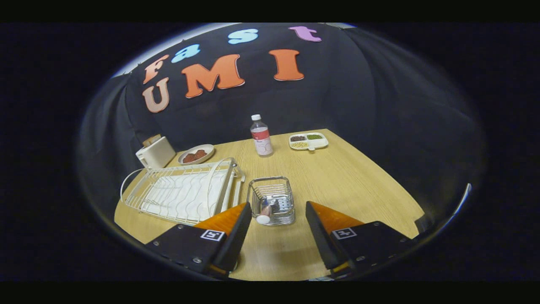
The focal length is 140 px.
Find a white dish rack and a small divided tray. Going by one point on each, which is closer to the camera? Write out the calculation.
White dish rack: pixel (179, 193), depth ≈ 36.8 cm
Small divided tray: pixel (306, 144), depth ≈ 56.5 cm
Comparison: 36.8 < 56.5
Closer to the camera: white dish rack
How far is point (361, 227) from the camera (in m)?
0.071
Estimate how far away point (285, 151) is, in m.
0.561
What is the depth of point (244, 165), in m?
0.499
